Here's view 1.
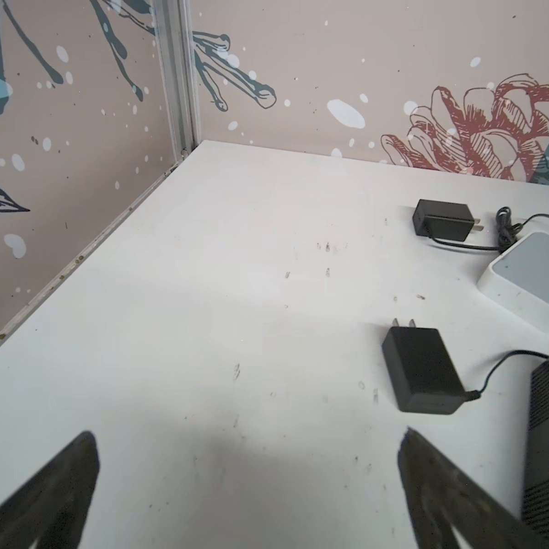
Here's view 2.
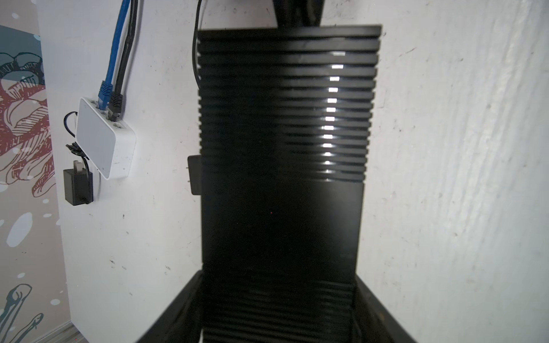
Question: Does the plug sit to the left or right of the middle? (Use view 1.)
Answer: Right

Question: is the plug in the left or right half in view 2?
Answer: Left

